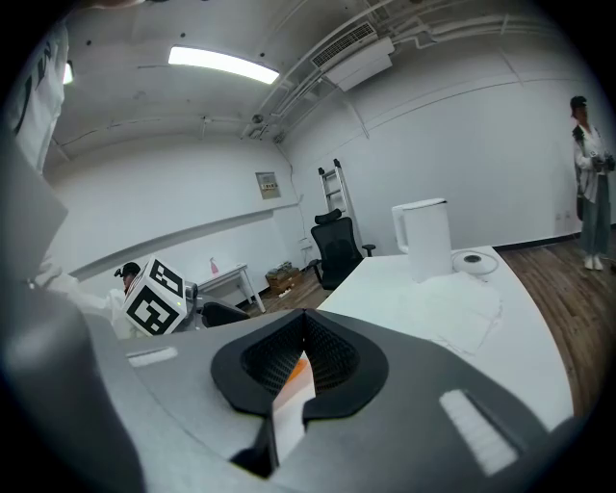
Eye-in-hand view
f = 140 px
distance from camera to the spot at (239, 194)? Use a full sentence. The camera sees the spot at (239, 194) at a depth of 204.7 cm.
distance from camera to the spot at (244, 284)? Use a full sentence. The camera sees the spot at (244, 284) at a depth of 202.0 cm.
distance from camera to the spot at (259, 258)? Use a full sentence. The camera sees the spot at (259, 258) at a depth of 224.0 cm.
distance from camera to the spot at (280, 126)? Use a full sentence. The camera sees the spot at (280, 126) at a depth of 226.2 cm.
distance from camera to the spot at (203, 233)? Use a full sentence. The camera sees the spot at (203, 233) at a depth of 172.1 cm.
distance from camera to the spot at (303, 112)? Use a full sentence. The camera sees the spot at (303, 112) at a depth of 205.9 cm.
